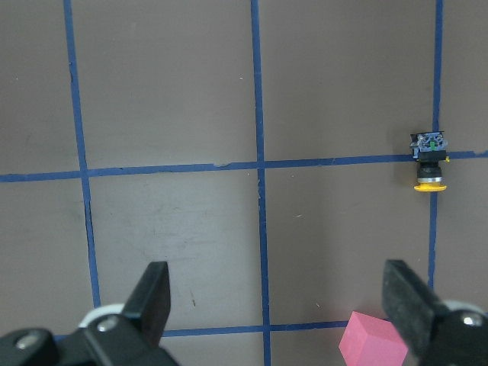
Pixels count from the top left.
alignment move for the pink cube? 137 millimeters to the right, then 223 millimeters down
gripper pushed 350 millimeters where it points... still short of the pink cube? no
